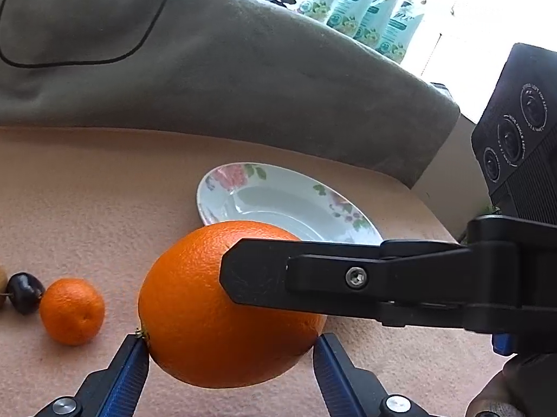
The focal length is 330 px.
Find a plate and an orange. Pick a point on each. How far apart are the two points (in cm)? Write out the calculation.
Plate: at (290, 200), depth ≈ 33.2 cm
Orange: at (206, 339), depth ≈ 9.9 cm
Offset across the image ≈ 10.5 cm
Depth offset = 33.2 - 9.9 = 23.3 cm
Straight-line distance = √(offset across the image² + depth offset²) = √(10.5² + 23.3²) = 25.6 cm
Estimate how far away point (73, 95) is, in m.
0.278
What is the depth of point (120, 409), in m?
0.082
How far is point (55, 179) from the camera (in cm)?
26.2
